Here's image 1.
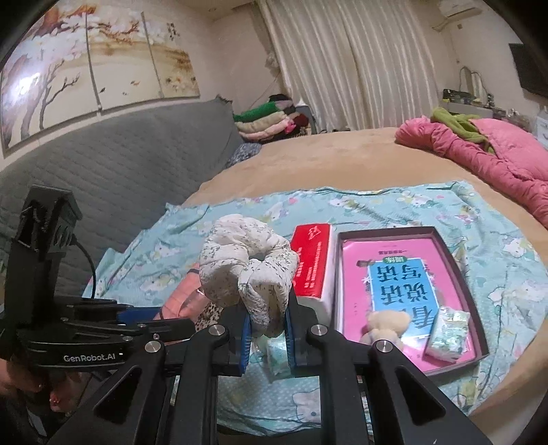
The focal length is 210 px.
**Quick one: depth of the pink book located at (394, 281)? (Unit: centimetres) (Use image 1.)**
31.6

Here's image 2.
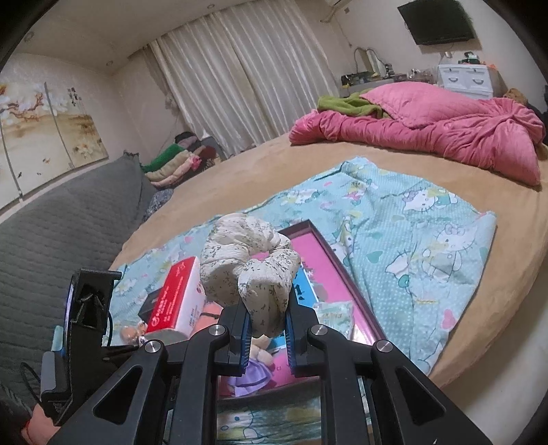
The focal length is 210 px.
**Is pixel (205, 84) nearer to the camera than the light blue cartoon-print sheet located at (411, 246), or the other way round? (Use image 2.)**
light blue cartoon-print sheet located at (411, 246)

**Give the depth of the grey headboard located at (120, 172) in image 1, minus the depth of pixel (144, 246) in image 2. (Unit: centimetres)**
-13.7

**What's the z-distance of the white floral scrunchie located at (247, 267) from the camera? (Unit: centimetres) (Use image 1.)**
11.0

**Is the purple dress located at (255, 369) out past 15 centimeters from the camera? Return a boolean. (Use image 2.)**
True

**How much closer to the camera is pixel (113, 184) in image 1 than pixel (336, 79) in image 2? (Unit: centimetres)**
179.4

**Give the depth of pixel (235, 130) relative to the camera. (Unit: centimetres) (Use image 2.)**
262.8

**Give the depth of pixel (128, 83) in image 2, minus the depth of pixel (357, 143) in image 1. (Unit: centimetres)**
74.8

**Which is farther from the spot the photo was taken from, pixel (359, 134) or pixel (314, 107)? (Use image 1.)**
pixel (314, 107)

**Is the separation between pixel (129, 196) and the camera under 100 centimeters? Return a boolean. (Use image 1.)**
True

